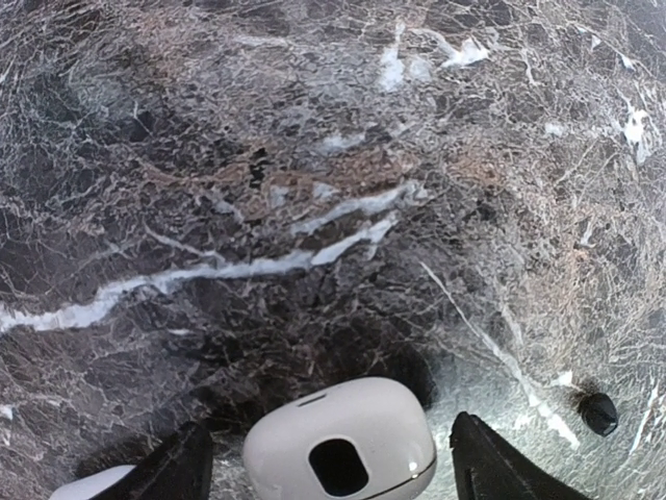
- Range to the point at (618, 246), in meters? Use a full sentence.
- The point at (618, 246) is at a depth of 0.109 meters.
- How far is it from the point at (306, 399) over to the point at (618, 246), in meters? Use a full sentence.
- The vector from the point at (306, 399) to the point at (618, 246) has a length of 0.131 meters.
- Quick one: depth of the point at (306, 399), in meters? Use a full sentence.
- The depth of the point at (306, 399) is 0.091 meters.
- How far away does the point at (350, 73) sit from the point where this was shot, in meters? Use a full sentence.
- By my estimate, the point at (350, 73) is 0.099 meters from the camera.
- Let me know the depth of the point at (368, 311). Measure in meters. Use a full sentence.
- The point at (368, 311) is at a depth of 0.102 meters.
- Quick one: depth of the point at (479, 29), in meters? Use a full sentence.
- From the viewpoint of this photo, the point at (479, 29) is 0.101 meters away.
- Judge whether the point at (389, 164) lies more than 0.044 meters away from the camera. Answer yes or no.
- yes
